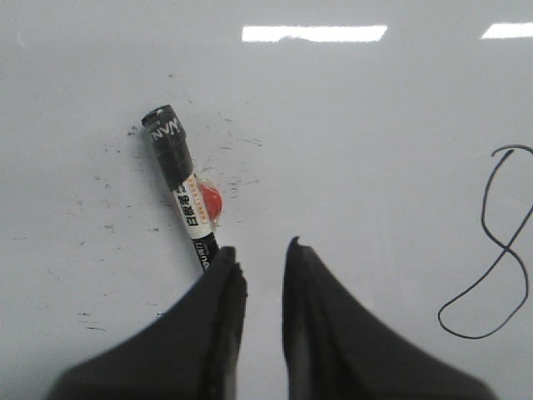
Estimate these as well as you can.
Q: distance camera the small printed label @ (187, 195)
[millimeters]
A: The small printed label @ (187, 195) sits about 246 millimeters away.
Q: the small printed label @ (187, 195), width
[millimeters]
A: Approximately 15 millimeters.
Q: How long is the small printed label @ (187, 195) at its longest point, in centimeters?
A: My estimate is 3.6 centimeters.
